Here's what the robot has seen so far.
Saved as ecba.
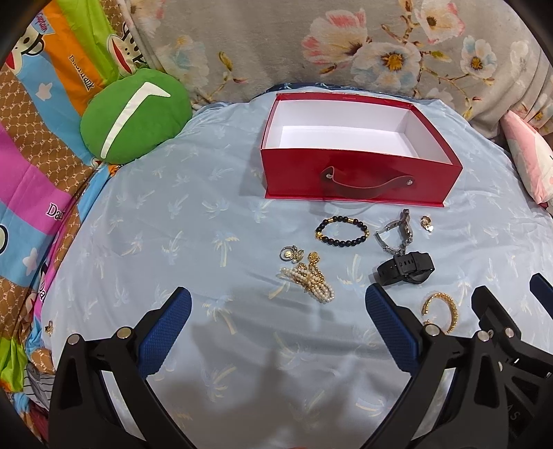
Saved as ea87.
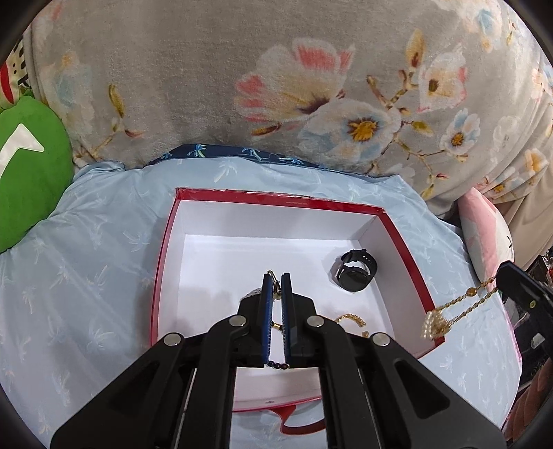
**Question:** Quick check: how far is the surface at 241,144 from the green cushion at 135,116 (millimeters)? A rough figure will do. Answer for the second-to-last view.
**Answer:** Estimated: 342 mm.

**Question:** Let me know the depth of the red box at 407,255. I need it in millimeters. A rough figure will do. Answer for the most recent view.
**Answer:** 276 mm or so.

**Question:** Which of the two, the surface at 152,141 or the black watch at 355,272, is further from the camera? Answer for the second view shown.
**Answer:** The surface at 152,141 is further.

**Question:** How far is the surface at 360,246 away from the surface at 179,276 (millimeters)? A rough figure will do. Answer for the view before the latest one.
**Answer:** My estimate is 253 mm.

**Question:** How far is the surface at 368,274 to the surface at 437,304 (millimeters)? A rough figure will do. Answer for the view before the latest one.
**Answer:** Best guess: 112 mm.

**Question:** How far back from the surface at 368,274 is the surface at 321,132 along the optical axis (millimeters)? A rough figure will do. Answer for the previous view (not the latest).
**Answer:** The surface at 321,132 is 206 mm farther back.

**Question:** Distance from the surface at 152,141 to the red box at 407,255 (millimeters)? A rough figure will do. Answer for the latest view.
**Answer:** ~488 mm

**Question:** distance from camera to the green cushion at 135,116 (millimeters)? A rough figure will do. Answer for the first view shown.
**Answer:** 445 mm, roughly.

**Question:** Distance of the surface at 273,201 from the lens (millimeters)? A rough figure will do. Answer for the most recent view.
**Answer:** Around 288 mm.

